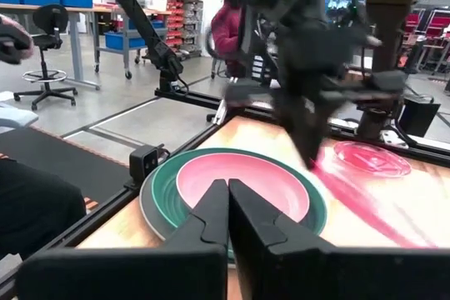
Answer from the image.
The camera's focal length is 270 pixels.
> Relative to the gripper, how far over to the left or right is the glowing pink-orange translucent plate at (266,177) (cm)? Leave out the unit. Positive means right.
+10.5
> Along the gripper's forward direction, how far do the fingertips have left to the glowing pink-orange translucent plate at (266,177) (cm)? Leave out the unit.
31.5
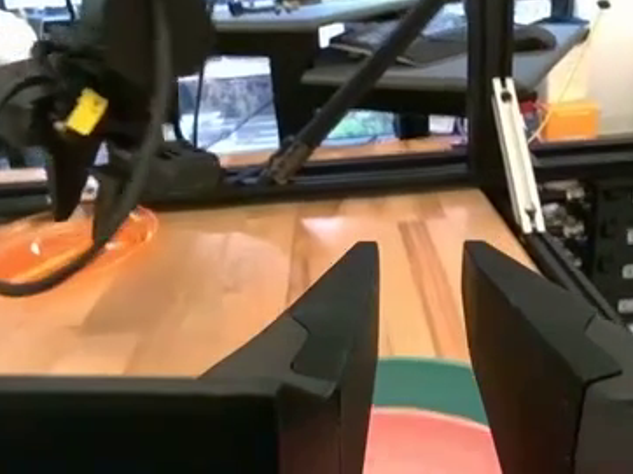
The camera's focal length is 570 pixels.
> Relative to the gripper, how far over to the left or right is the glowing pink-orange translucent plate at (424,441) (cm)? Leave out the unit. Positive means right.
+1.4
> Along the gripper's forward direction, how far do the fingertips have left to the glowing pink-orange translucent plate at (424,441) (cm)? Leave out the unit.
8.3
